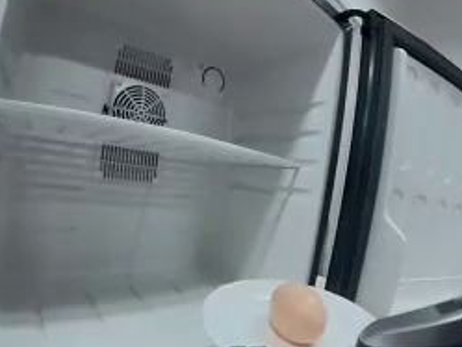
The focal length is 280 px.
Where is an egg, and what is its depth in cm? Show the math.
Position in the image: (297, 308)
Opposite edges: (272, 308), (324, 321)
Apparent size = sqrt((324 - 272)^2 + (321 - 308)^2) = 54 px
Physical size: about 4.1 cm
Depth = focal length * physical size / apparent size = 280 * 4.1 / 54 = 21.3 cm
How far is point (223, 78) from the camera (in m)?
0.468
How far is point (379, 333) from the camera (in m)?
0.181
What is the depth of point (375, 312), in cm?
33.5
